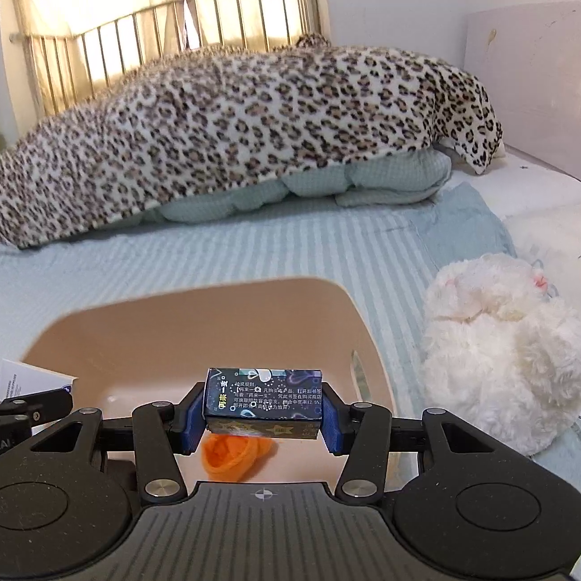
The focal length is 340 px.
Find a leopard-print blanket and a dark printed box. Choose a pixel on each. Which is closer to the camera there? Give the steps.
Leopard-print blanket: at (201, 122), depth: about 57.4 cm
Dark printed box: at (243, 402), depth: about 12.0 cm
Depths: 12.0 < 57.4
Closer: dark printed box
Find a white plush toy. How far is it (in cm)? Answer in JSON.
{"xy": [509, 355], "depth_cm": 21.3}
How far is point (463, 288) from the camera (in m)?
0.266
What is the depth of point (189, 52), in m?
1.134
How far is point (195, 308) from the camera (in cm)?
29.9
